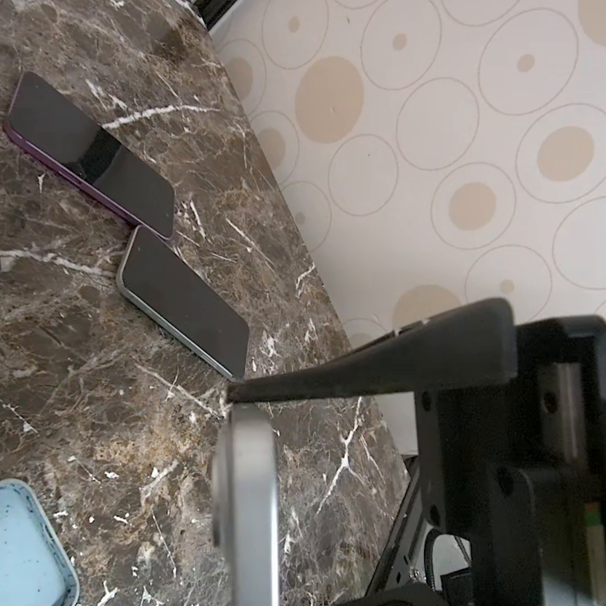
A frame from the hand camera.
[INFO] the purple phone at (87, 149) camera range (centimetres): 37.4
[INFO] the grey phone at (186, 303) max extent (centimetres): 14.5
